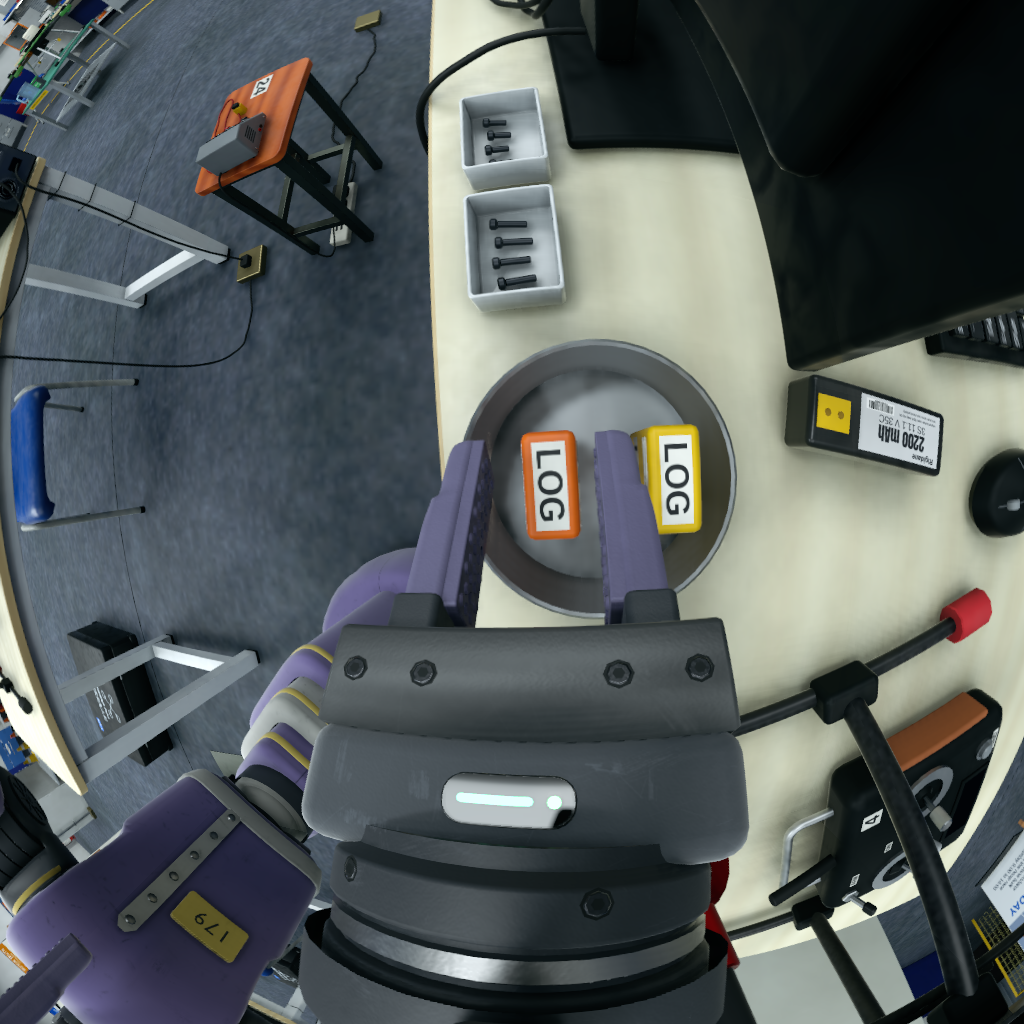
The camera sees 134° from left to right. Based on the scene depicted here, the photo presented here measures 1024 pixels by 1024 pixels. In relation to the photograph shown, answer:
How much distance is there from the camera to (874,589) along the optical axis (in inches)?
7.80

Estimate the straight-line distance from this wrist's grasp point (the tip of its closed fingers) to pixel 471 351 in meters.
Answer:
0.11

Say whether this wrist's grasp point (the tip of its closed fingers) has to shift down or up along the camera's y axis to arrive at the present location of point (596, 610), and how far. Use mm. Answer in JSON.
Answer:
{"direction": "down", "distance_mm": 57}

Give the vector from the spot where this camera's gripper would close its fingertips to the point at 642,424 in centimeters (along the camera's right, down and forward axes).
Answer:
(5.5, -2.6, 7.6)

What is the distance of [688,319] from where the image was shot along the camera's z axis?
198 mm

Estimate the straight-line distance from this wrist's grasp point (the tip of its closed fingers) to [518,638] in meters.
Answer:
0.07

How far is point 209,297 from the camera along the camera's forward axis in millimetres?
1044

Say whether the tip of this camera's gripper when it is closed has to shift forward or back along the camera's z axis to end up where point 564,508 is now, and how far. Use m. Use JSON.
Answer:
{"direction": "forward", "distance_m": 0.027}

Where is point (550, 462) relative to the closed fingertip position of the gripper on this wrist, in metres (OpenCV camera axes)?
(0.005, -0.001, 0.026)

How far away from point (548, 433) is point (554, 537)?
0.124 feet

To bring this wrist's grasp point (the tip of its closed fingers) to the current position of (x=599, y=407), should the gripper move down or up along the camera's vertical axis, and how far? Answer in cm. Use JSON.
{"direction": "up", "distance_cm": 3.5}

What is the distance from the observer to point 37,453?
0.75 meters

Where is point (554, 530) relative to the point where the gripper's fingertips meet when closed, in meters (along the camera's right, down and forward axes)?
(0.006, 0.023, 0.029)

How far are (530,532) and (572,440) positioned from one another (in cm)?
3.7

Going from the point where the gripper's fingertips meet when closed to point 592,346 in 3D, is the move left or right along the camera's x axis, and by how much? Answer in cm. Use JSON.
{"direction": "right", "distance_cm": 2.2}

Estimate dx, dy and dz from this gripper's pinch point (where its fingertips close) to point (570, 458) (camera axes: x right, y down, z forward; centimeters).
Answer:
(1.2, -0.2, 2.5)

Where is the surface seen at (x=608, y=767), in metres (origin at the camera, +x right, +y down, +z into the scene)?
(0.013, 0.036, 0.053)

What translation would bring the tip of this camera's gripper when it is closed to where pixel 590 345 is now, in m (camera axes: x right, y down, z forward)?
(0.021, -0.047, 0.027)

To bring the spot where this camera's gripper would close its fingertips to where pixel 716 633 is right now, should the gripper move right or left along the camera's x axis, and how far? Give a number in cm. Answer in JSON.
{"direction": "right", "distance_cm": 2.4}

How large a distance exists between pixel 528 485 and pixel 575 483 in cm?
1.7
